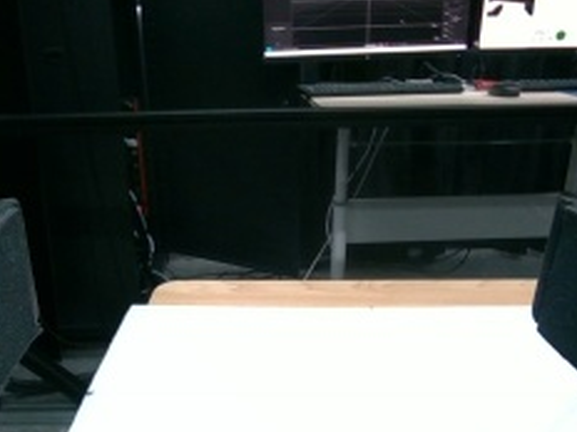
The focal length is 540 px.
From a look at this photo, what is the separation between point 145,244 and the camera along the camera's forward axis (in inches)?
78.28

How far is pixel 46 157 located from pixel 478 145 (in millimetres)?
1673

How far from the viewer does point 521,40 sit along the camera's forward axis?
1.777 meters

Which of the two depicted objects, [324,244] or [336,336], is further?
[324,244]

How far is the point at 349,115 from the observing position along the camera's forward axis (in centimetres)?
120.9

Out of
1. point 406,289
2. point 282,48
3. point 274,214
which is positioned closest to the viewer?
point 406,289

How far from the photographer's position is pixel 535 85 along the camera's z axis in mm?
1658

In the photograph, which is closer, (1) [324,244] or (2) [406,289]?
(2) [406,289]

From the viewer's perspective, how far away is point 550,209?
6.432ft

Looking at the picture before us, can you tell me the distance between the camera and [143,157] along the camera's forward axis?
6.892 feet

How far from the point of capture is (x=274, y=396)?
0.342 m

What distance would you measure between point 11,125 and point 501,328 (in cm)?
111.0

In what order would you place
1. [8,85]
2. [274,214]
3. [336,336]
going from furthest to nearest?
[274,214]
[8,85]
[336,336]

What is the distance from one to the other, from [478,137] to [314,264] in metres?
0.845

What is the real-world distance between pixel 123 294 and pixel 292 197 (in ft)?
2.658

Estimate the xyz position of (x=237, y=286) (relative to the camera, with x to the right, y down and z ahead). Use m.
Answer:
(-0.054, 0.075, 0.562)

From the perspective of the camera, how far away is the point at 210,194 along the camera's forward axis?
216.6cm

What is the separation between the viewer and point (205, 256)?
88.11 inches

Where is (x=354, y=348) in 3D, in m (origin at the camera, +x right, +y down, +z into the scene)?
(0.048, 0.099, 0.402)

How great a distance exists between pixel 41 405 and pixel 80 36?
103.2 cm

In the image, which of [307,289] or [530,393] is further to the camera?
[307,289]

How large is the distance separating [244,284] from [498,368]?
0.887 ft

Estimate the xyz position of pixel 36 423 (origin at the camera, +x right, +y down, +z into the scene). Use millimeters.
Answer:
(-683, 561, 1380)
